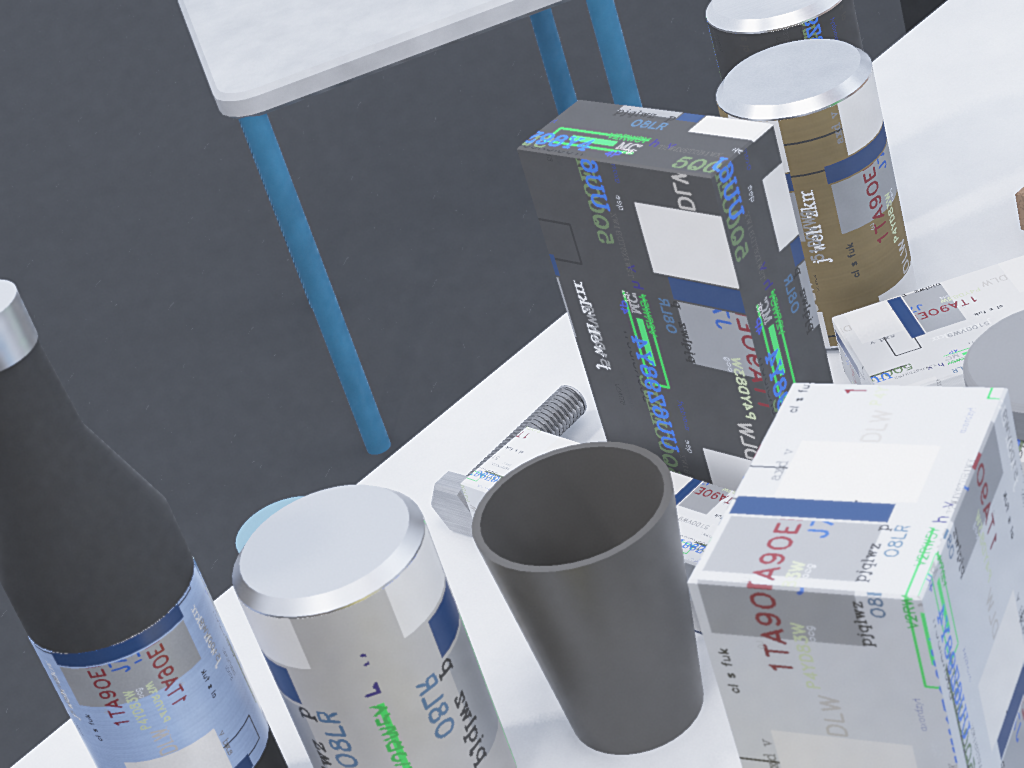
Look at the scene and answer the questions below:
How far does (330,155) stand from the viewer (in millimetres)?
3047

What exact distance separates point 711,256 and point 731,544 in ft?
0.64

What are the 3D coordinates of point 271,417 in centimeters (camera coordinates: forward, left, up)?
(247.3, 28.6, -4.0)

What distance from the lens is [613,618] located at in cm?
69.2

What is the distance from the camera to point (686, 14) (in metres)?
3.12

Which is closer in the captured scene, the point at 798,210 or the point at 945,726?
the point at 945,726

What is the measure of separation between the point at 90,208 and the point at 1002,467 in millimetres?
2680

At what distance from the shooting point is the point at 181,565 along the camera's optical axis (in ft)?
2.25

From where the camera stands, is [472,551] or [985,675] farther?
[472,551]

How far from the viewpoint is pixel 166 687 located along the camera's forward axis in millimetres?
688

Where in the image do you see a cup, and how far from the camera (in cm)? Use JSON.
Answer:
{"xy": [604, 603], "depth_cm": 68.7}

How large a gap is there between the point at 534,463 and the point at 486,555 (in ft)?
0.17

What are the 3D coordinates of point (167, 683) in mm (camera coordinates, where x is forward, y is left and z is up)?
(687, 114, -99)

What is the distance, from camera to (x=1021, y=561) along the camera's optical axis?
59.4 centimetres

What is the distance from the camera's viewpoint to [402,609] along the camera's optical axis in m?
0.66

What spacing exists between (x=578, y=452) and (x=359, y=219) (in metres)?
2.14

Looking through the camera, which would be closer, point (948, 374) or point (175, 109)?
point (948, 374)

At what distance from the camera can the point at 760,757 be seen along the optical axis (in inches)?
22.68
